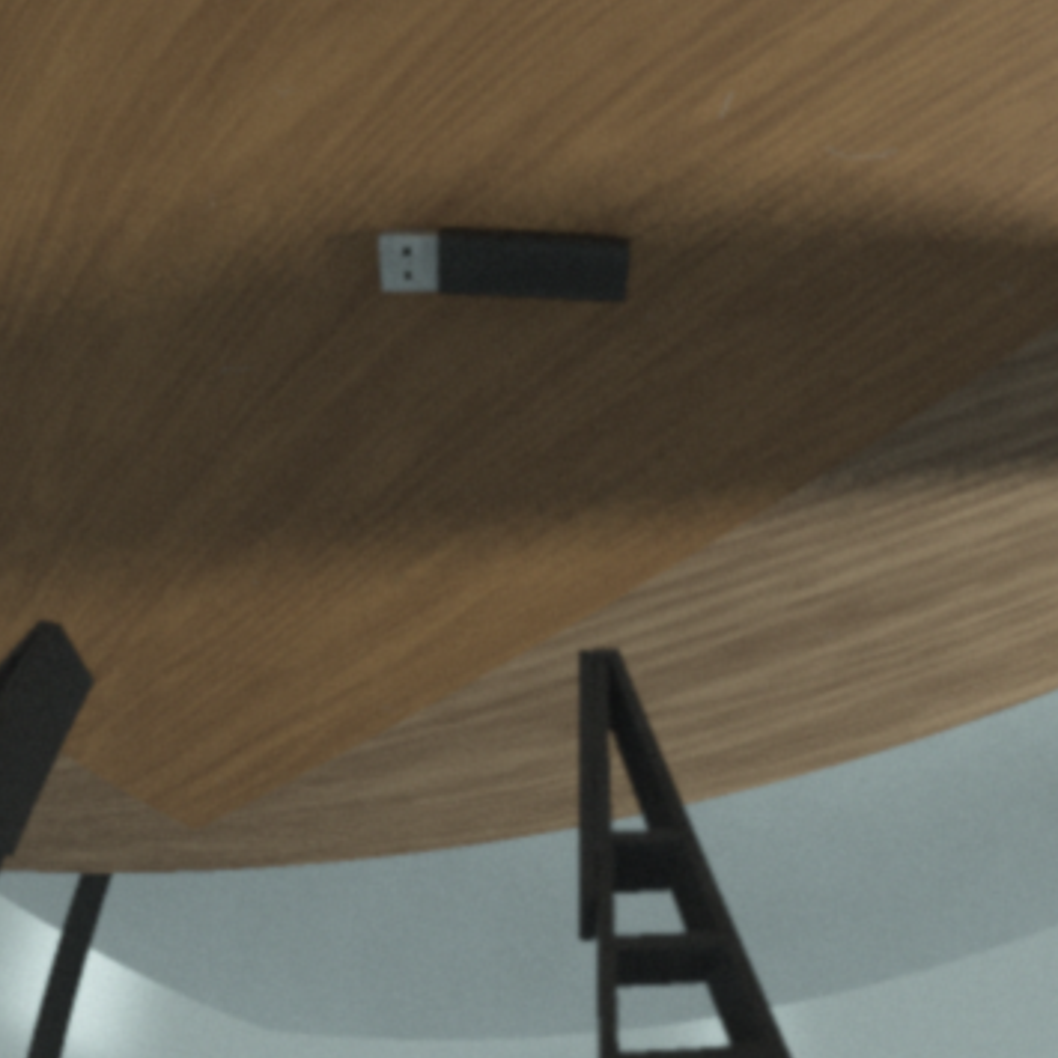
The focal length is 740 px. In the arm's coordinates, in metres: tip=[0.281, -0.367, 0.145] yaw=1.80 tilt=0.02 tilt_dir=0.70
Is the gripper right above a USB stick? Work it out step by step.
USB stick: pixel (508, 263)
Spot straight below the gripper: (402, 380)
Gap right in the picture ~ 0.026 m
Gap up in the picture ~ 0.030 m
Picture right, in the arm's axes = (cos(yaw), sin(yaw)) = (cos(1.80), sin(1.80)) = (-0.227, 0.974)
Picture up, in the arm's axes = (-sin(yaw), cos(yaw)) = (-0.974, -0.227)
Move = gap right * picture right + gap up * picture up = 0.026 * (-0.227, 0.974) + 0.030 * (-0.974, -0.227) = (-0.035, 0.019) m
Goal = tip + move = (0.281, -0.367) + (-0.035, 0.019) = (0.246, -0.348) m
Length of the move = sqrt((-0.035)**2 + 0.019**2) = 0.040 m
Lined up (within 0.02 m)? 0.040 >= 0.02, so no
